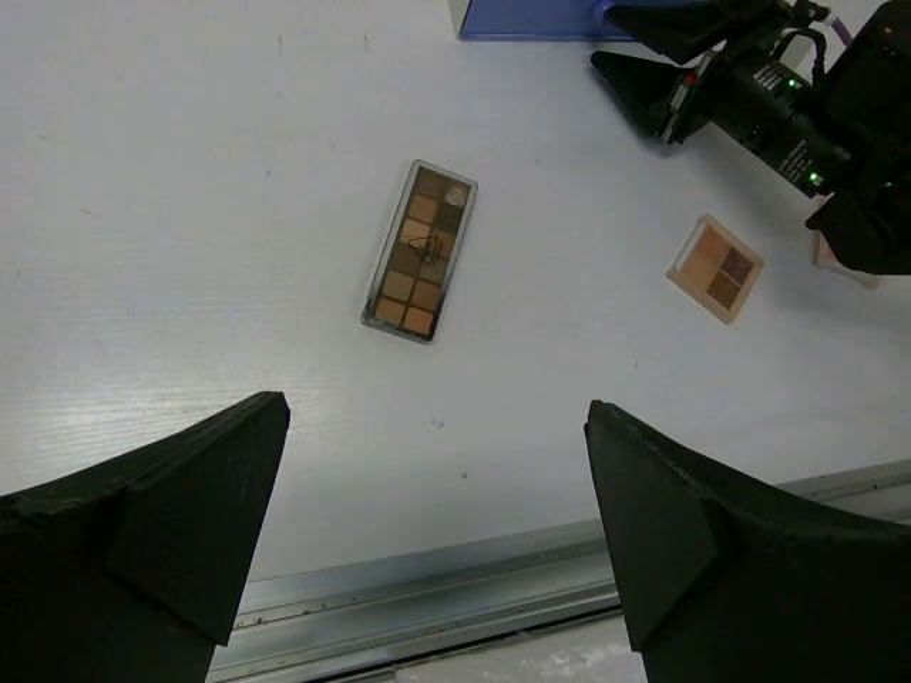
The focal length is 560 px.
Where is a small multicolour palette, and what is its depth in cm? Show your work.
Location: (406, 298)
Opposite edges: (388, 241), (454, 262)
Apparent size = sqrt((454 - 388)**2 + (262 - 241)**2) = 69 px
True size ~ 5.0 cm
Distance = focal length * true size / apparent size = 560 * 5.0 / 69 = 40.6 cm
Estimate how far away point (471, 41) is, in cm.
44.7
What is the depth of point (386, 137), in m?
0.41
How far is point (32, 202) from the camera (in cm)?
34.9
